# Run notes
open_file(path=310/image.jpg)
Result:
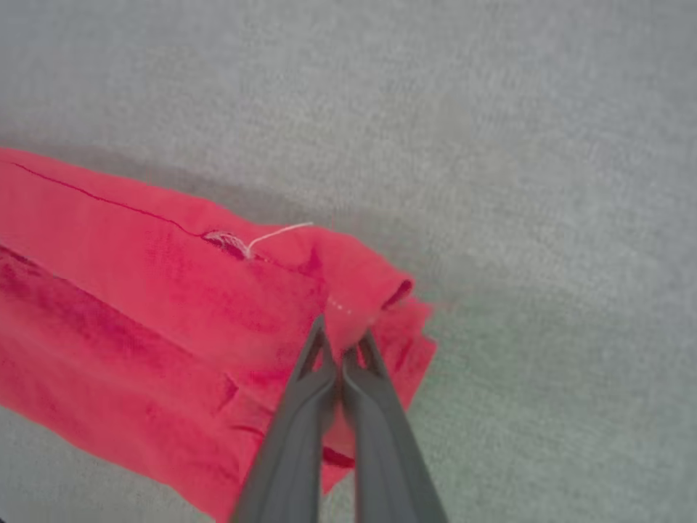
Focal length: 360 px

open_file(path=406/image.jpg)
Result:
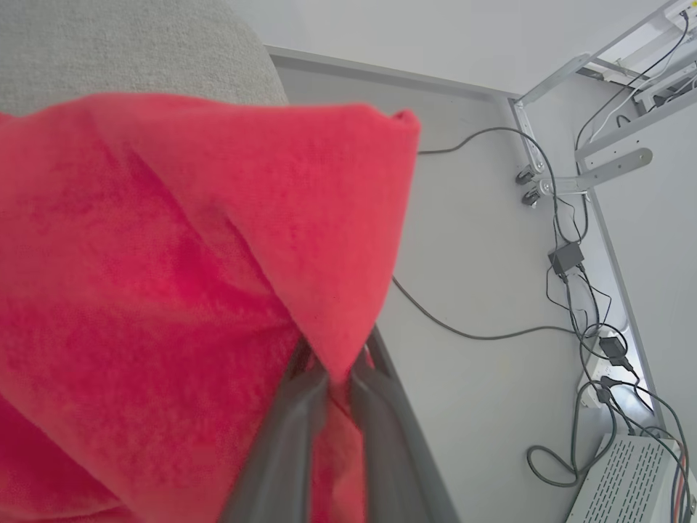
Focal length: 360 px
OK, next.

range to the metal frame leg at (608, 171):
949 millimeters
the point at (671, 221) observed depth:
871 millimeters
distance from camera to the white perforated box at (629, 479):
795 millimeters
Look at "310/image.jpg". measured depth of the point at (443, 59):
172 millimeters
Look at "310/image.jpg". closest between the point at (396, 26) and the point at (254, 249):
The point at (254, 249)
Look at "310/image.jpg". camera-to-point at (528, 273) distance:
152 millimeters
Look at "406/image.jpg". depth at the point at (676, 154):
838 millimeters
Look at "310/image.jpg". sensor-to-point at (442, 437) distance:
148 millimeters
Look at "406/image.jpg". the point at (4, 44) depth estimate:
186 millimeters
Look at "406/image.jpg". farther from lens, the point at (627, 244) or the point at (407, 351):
The point at (627, 244)
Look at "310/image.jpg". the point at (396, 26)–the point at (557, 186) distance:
110 millimeters
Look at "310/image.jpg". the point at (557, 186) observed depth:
157 millimeters
